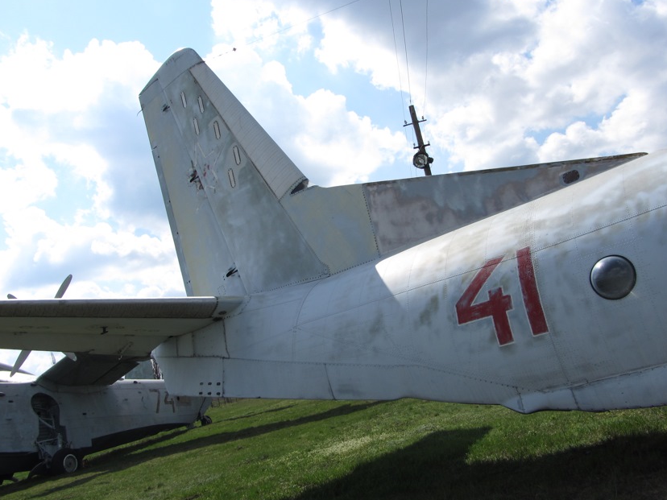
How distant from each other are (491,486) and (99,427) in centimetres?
1647

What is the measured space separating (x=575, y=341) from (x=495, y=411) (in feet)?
20.9

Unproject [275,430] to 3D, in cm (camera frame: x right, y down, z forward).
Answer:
(-173, 543, 1691)

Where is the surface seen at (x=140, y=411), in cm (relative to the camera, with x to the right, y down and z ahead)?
(-677, 566, 1990)

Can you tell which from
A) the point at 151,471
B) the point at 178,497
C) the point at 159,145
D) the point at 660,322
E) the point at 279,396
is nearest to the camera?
the point at 660,322

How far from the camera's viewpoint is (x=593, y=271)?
4610 millimetres

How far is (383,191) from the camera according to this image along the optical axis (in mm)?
7165

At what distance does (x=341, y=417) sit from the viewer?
16030 millimetres

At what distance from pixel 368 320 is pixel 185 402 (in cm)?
1732

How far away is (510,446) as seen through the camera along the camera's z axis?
706cm

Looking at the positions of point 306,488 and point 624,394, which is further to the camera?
point 306,488

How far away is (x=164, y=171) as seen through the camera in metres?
10.3

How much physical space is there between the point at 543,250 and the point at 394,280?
5.88 ft

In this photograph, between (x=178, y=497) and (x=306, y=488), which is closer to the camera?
(x=306, y=488)

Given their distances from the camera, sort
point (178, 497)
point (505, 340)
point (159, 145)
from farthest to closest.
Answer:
1. point (159, 145)
2. point (178, 497)
3. point (505, 340)

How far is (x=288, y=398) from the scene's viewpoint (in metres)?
6.98

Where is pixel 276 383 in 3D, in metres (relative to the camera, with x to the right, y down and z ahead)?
(-0.70, 1.65, 6.94)

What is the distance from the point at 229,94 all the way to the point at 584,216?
20.5 feet

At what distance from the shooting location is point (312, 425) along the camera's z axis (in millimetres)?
15687

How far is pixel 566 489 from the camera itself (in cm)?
491

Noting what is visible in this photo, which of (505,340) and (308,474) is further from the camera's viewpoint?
(308,474)

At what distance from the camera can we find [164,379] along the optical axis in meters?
8.40

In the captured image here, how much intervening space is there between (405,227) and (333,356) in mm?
1871
